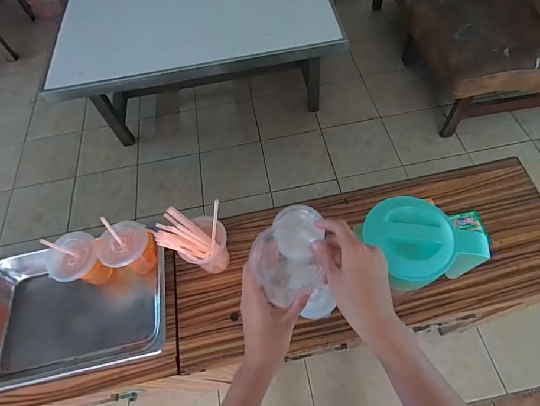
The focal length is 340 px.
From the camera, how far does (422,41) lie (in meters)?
1.35

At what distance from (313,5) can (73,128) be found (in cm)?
129.2

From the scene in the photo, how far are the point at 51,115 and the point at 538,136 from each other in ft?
7.30

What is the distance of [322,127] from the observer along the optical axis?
159.4cm

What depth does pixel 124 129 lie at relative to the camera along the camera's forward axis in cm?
160.2

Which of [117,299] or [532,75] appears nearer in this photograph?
[117,299]

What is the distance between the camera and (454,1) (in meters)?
1.33

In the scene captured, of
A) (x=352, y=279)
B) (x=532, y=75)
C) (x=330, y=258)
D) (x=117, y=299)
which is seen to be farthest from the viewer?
(x=532, y=75)

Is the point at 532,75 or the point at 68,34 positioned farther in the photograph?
the point at 68,34

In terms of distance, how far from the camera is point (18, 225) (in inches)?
59.65

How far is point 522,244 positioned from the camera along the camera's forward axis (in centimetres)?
65.1

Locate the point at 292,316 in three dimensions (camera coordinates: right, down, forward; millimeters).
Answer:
(25, 127, 380)

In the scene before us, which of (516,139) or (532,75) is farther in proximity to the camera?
(516,139)

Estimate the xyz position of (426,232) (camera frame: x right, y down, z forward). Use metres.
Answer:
(0.203, 0.038, 0.431)

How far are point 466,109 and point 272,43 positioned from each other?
97.2 centimetres

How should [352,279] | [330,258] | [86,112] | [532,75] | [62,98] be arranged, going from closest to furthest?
[352,279] → [330,258] → [532,75] → [62,98] → [86,112]

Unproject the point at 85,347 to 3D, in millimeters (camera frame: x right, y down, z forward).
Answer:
(-368, 288, 692)

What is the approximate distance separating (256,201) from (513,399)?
1142 millimetres

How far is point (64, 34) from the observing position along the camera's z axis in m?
1.35

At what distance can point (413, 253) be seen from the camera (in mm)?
436

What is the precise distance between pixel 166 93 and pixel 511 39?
61.66 inches

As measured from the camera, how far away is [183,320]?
0.66 meters

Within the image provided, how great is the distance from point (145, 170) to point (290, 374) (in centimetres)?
107.1
